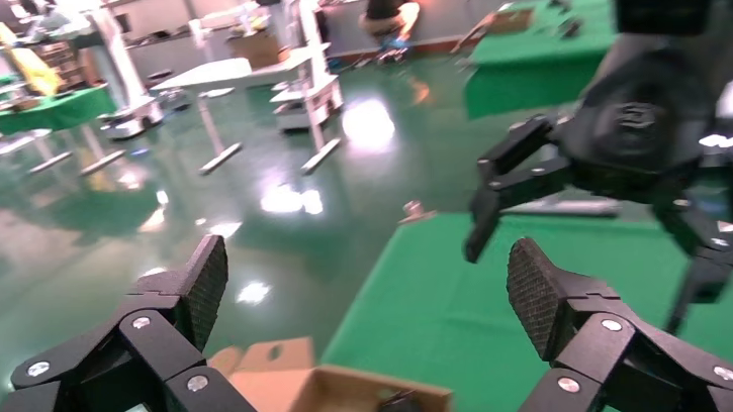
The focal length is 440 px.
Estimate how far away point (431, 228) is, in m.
0.889
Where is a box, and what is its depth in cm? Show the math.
Position in the image: (258, 47)
Opposite edges: (255, 34), (261, 66)
Span in the image = sqrt((261 - 255)**2 + (66 - 34)**2) = 33 px
True span ~ 22.5 cm
Distance from the camera = focal length * true span / span in the image = 440 * 22.5 / 33 = 300.0 cm
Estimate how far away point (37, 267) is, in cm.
254.6
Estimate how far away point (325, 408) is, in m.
0.583
